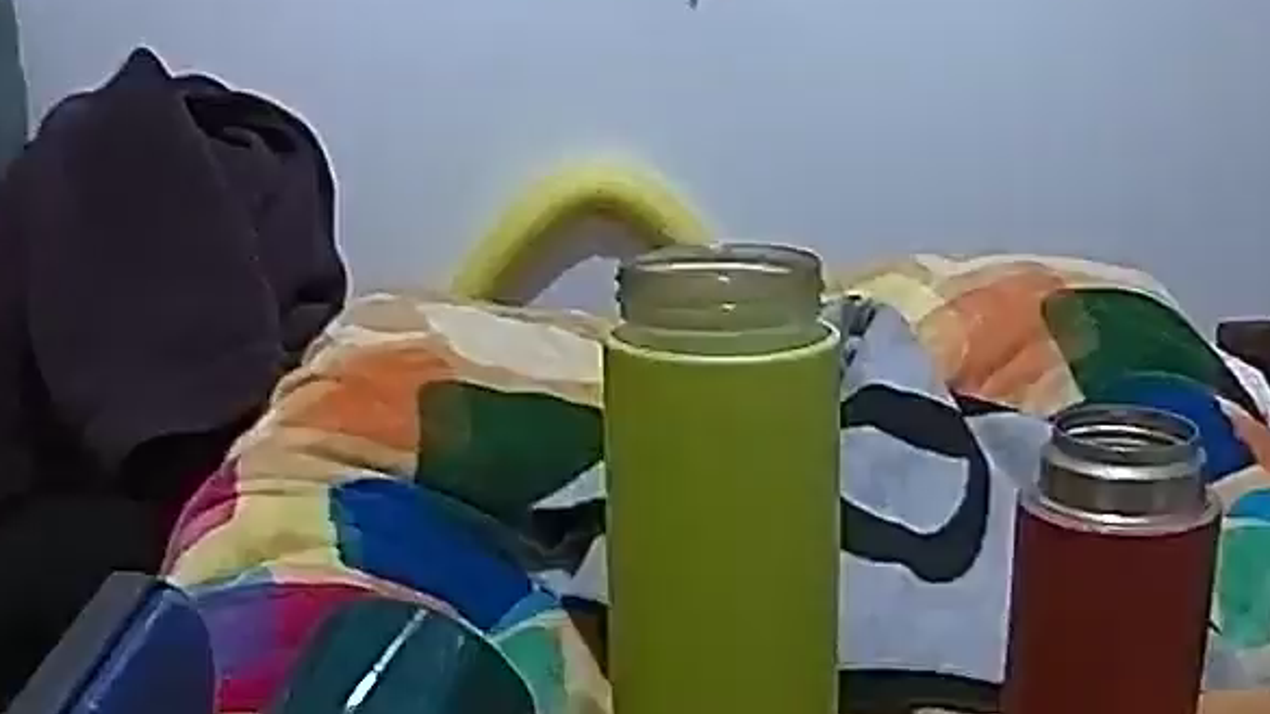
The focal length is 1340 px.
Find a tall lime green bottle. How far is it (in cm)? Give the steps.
Pixel: (717, 357)
Edge pixels: (611, 574), (836, 574)
Apparent span = 836 − 611 = 225 px
Actual span ≈ 6.0 cm
Depth = focal length × actual span ÷ apparent span = 1340 × 6.0 ÷ 225 = 35.7 cm
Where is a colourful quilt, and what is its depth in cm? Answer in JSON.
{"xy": [402, 465], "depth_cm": 86.9}
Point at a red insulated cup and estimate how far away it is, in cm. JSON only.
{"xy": [1114, 552], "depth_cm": 35.8}
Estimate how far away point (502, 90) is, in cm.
187.6
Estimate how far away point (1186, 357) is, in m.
1.051
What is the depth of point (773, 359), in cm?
33.1
